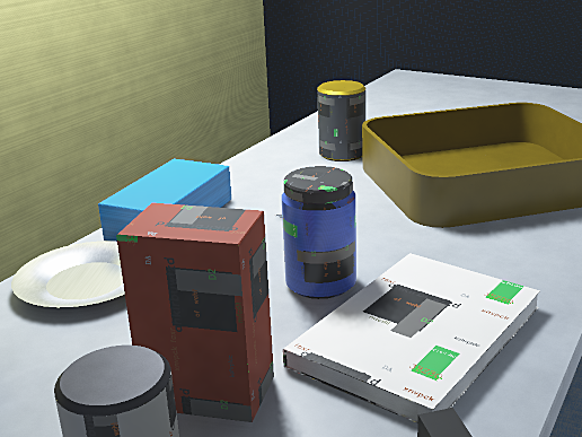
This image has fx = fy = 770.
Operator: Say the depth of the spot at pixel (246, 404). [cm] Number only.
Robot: 63
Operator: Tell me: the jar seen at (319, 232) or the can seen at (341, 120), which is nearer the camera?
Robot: jar
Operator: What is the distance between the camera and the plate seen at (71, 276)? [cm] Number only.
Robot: 87
